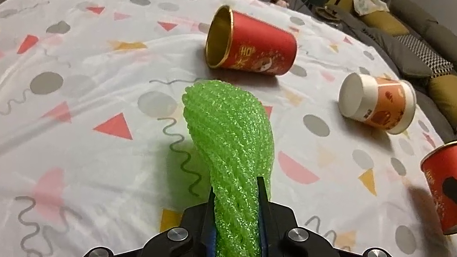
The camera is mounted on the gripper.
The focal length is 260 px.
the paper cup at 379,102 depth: 250 millimeters.
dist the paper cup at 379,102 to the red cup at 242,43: 158 millimeters.
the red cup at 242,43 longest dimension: 98 millimeters.
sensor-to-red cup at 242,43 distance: 227 millimeters.
